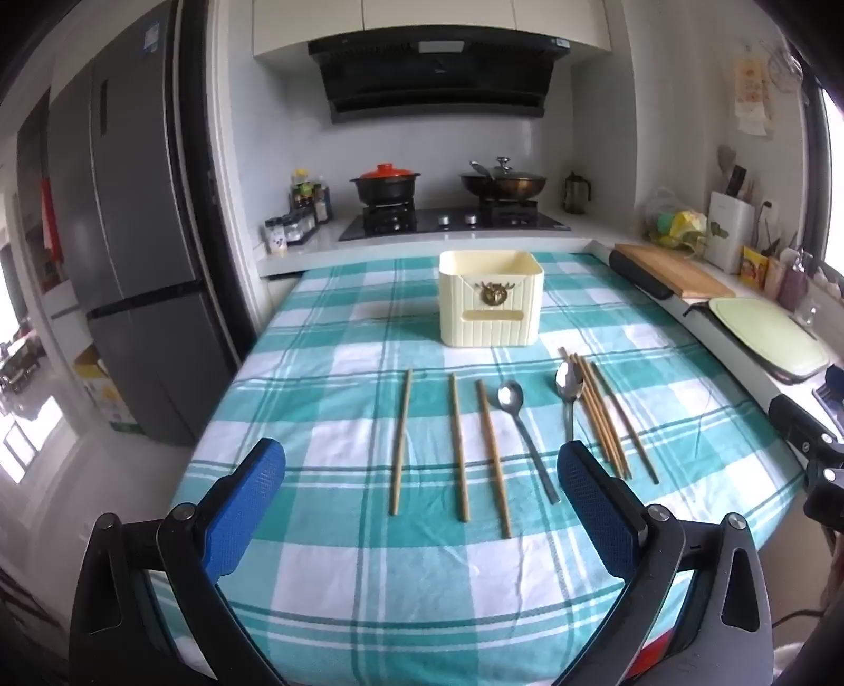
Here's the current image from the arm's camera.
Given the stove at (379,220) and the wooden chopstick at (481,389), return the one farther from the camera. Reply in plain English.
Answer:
The more distant is the stove.
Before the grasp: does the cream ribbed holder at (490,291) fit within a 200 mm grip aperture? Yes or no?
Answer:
yes
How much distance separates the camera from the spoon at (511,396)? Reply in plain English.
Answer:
Somewhere near 404 mm.
